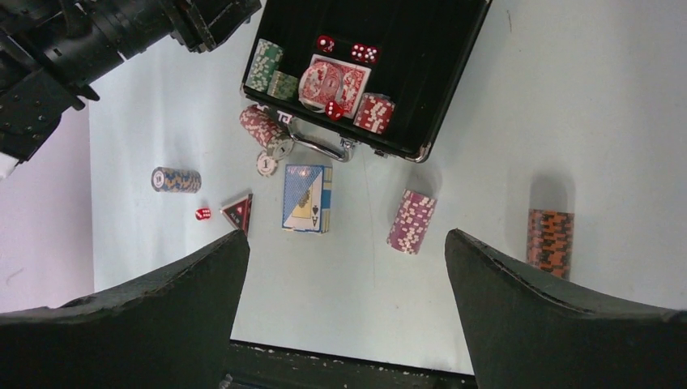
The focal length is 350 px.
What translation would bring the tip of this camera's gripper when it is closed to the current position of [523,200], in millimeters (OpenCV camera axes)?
(189, -12, 219)

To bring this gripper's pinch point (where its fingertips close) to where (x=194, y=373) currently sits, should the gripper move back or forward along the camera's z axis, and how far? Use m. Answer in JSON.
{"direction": "back", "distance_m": 0.051}

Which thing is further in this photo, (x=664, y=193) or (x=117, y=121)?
(x=117, y=121)

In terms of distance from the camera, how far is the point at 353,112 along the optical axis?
435 millimetres

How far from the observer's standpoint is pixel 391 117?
40.9 centimetres

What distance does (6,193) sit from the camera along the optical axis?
669mm

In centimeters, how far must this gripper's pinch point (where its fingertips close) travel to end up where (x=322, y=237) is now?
34.0

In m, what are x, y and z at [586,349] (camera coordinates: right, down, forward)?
(0.042, 0.027, 0.060)

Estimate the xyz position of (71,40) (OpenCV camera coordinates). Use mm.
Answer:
(-237, -133, 298)

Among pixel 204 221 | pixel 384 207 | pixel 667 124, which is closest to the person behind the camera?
pixel 667 124

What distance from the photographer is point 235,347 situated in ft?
1.828

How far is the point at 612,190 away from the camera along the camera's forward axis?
0.332 meters

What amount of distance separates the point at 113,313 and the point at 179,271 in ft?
0.100

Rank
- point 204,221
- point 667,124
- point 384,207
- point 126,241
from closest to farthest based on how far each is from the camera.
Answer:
point 667,124 < point 384,207 < point 204,221 < point 126,241

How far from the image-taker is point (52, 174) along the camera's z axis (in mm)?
733

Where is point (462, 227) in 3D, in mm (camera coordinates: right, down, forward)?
(132, 37, 398)

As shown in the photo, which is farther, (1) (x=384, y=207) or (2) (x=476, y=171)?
(1) (x=384, y=207)

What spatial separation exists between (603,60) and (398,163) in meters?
0.230

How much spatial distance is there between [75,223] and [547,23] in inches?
37.04

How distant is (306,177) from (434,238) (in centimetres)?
18.5

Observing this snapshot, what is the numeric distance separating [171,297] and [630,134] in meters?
0.403

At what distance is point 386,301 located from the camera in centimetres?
44.1

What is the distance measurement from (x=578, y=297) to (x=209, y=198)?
588 millimetres

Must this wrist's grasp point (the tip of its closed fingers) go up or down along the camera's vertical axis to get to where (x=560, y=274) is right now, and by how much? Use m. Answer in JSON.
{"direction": "down", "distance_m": 0.056}

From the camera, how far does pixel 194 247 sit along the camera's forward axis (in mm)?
607

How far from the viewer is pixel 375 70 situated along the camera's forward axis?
42.4cm

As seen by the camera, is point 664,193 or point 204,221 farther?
point 204,221
